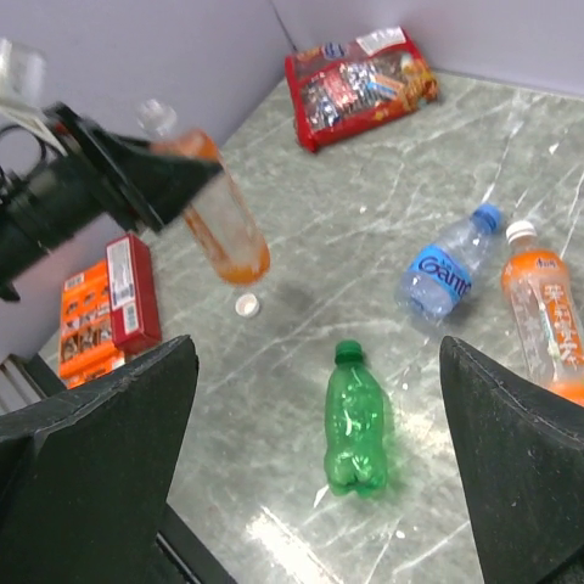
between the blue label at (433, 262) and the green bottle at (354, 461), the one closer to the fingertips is the green bottle.
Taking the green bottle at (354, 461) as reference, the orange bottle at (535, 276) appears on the right side in the photo.
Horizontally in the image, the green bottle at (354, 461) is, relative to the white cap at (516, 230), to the left.
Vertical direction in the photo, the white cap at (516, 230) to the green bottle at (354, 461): down.
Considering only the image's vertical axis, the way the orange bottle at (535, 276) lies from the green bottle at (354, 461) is up.
